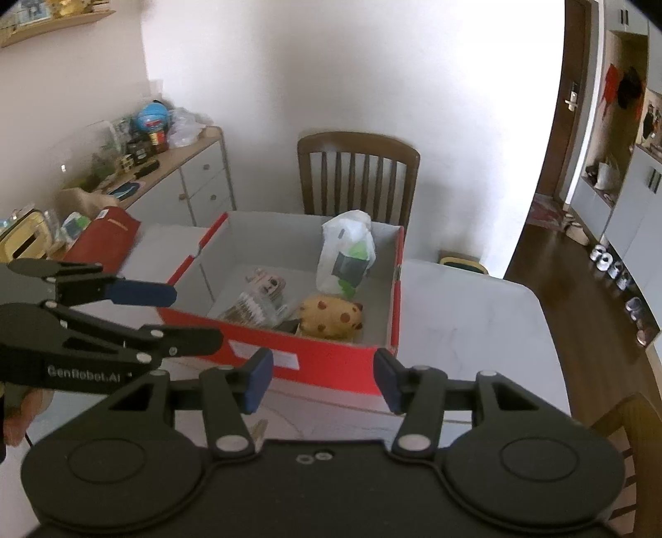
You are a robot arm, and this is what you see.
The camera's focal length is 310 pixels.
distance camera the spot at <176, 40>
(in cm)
About 83.7 cm
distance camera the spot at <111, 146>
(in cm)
About 81.8 cm
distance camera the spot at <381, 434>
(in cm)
About 31.2 cm
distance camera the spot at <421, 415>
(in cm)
About 6.7 cm
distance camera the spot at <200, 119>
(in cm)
About 109.0 cm
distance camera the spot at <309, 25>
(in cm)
About 76.8 cm
